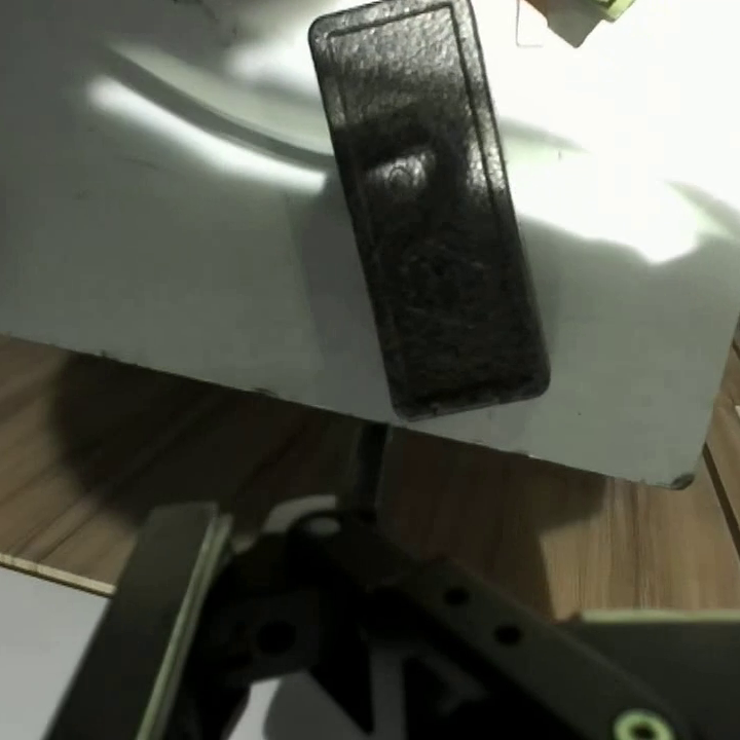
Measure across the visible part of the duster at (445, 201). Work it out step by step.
Actual span ≈ 4.7 cm
Edges: (351, 222), (508, 188)
Span in pixels = √((508 − 351)² + (222 − 188)²) = 161 px
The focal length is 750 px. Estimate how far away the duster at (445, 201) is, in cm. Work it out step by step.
Distance = focal length × actual span / span in pixels = 750 × 4.7 / 161 = 21.9 cm
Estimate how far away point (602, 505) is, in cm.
58.2
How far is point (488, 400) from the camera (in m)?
0.23
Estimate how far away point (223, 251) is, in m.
0.26
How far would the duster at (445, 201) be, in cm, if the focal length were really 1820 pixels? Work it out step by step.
Distance = focal length × actual span / span in pixels = 1820 × 4.7 / 161 = 53.1 cm
